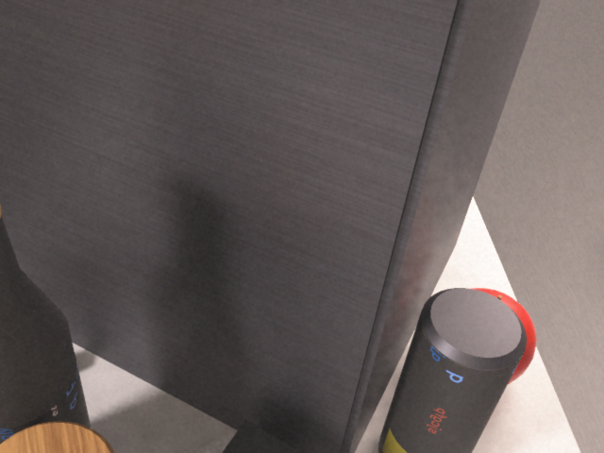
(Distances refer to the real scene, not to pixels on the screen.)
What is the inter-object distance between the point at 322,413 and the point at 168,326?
0.341 feet

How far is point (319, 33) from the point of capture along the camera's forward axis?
23.3 centimetres

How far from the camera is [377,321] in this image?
0.310 metres

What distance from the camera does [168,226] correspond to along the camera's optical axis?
335mm

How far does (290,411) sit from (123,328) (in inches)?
4.75

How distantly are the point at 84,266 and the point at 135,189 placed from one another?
93 millimetres

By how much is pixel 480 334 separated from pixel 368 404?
0.294 ft

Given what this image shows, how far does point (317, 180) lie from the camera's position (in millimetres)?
272

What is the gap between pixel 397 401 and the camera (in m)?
0.378

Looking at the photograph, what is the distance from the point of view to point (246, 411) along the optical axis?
1.331ft

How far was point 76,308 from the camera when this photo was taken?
1.412ft

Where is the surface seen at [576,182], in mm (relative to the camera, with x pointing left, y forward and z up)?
(-759, 1873, 122)

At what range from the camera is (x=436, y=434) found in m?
0.361

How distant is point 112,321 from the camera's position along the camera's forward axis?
41.8 cm

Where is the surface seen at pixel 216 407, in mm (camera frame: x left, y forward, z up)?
(55, 421, -116)

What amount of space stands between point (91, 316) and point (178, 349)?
0.071m

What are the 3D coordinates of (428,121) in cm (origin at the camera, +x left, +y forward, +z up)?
(-4.5, 23.8, 3.8)
